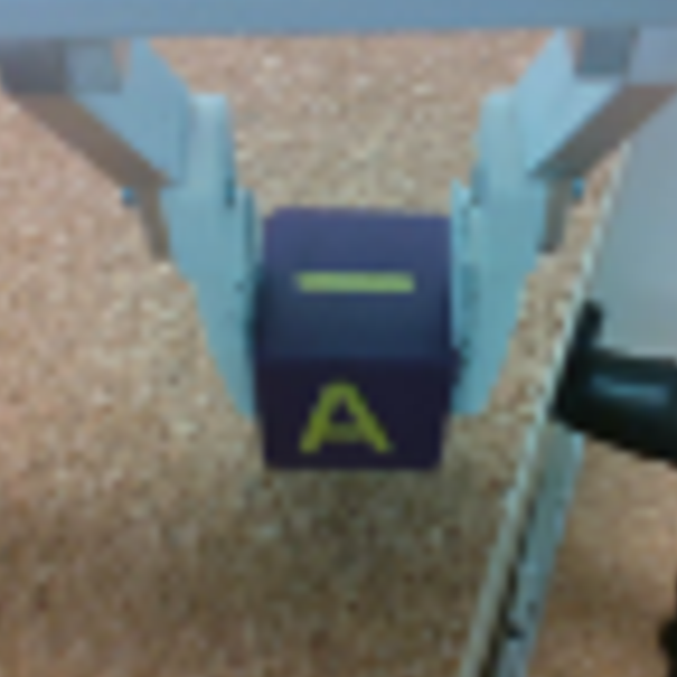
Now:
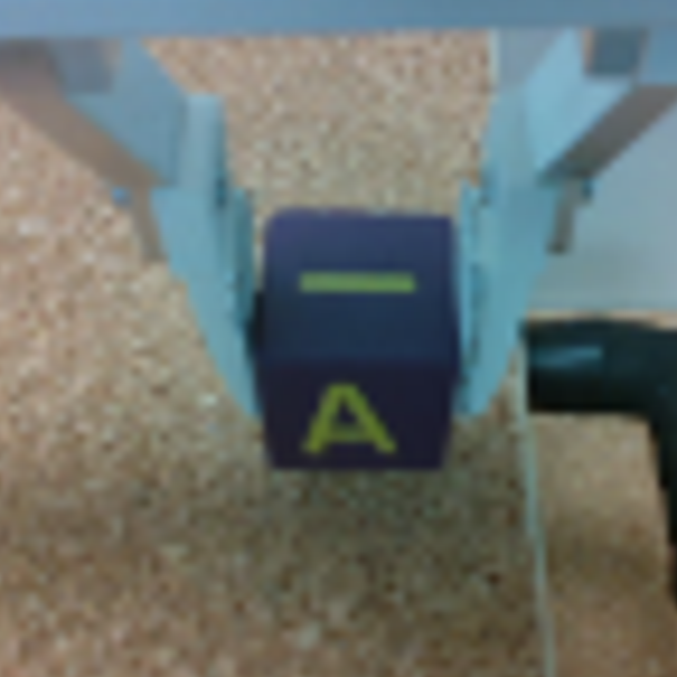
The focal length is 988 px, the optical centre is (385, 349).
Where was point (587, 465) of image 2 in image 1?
[656, 527]
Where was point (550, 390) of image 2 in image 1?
[603, 420]
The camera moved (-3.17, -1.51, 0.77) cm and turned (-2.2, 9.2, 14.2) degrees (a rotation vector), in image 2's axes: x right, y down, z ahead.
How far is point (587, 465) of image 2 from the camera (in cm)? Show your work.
Same point in image 1: (656, 527)
Lens distortion: small
With the camera's turn undone = (656, 527) rotated by (2.2, -9.2, -14.2) degrees = (521, 433)
Disparity in x = 521 − 587 = -66 px
Pixels from centre = 521 − 385 = 136 px
Depth = (focal length × move right − pixels from centre × move ahead) / disparity = (988 × (-3.17) − 136 × 0.77) / (-66) = (-3131.96 − 104.72) / (-66) = -3236.68 / (-66) = 49.0 cm
